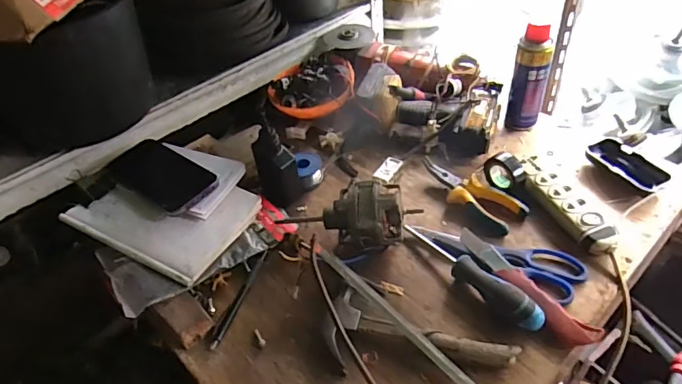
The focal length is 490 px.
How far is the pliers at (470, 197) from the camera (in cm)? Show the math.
Opposite edges: (425, 168), (523, 168)
Actual size across the view ~ 13.6 cm
Size in the image = 523 - 425 = 98 px
Depth = focal length * actual size / size in the image = 490 * 13.6 / 98 = 68.0 cm
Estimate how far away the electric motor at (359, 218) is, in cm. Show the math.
Opposite edges: (276, 222), (423, 210)
Actual size across the view ~ 18.5 cm
Size in the image = sqrt((423 - 276)**2 + (222 - 210)**2) = 147 px
Depth = focal length * actual size / size in the image = 490 * 18.5 / 147 = 61.7 cm
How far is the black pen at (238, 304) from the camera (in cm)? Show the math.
Opposite edges: (267, 250), (209, 349)
Actual size across the view ~ 14.1 cm
Size in the image = sqrt((267 - 209)**2 + (349 - 250)**2) = 115 px
Depth = focal length * actual size / size in the image = 490 * 14.1 / 115 = 60.1 cm
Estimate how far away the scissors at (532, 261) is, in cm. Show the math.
Opposite edges: (405, 227), (574, 295)
Actual size across the view ~ 22.5 cm
Size in the image = sqrt((574 - 405)**2 + (295 - 227)**2) = 182 px
Depth = focal length * actual size / size in the image = 490 * 22.5 / 182 = 60.6 cm
